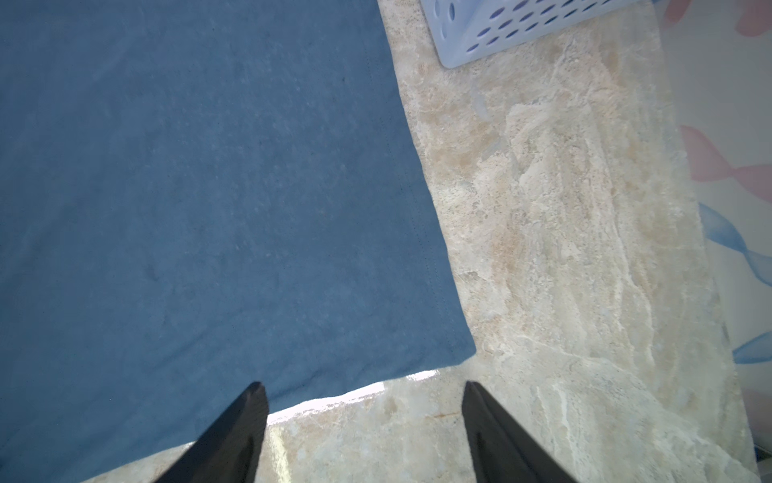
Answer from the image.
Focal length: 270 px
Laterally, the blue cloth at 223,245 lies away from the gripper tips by 4.3 in left.
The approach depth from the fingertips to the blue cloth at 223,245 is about 4.5 in.
